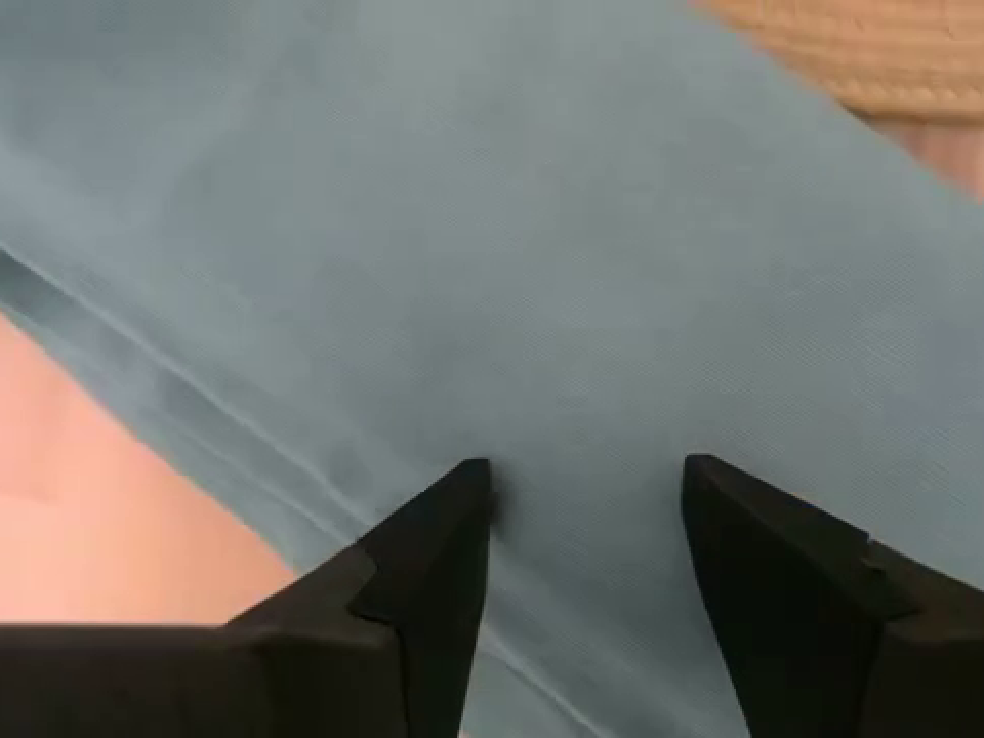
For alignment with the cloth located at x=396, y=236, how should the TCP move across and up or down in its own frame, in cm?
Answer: 3.4 centimetres left; 3.8 centimetres up
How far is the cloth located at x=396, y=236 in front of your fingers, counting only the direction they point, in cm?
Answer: 2.3 centimetres
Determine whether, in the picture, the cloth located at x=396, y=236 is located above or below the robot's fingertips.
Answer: above
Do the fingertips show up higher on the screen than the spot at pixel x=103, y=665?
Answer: yes
